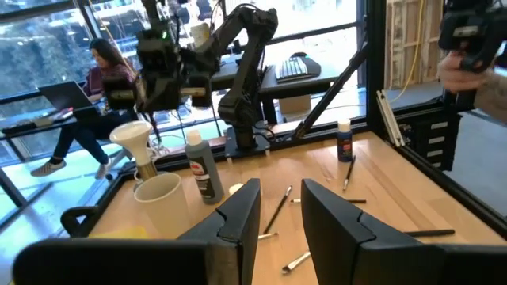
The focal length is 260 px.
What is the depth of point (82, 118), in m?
1.825
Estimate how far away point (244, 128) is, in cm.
69.9
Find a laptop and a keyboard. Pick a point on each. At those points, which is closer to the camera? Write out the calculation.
Laptop: at (66, 95), depth ~ 209.8 cm
Keyboard: at (296, 68), depth ~ 120.6 cm
Depths: 120.6 < 209.8
Closer: keyboard
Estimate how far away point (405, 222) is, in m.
0.419
